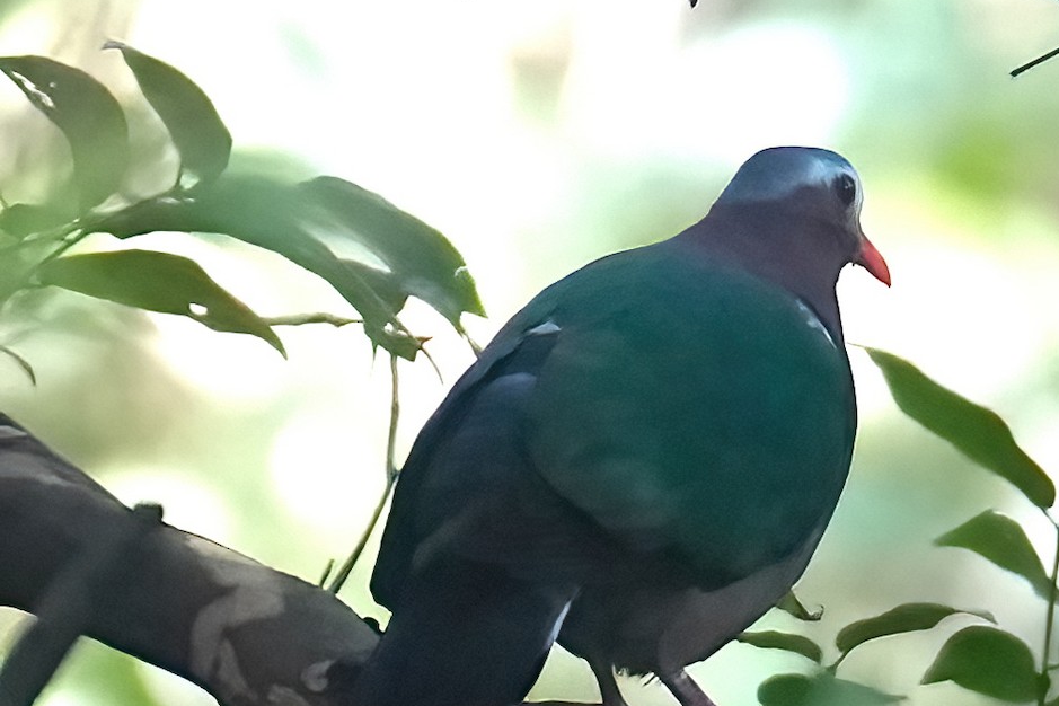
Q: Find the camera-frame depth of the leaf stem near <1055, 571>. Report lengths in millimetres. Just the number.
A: 628
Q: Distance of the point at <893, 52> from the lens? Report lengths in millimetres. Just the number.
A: 654
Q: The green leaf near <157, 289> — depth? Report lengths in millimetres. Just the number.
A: 632
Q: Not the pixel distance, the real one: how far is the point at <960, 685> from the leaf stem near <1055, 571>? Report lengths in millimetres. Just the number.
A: 38
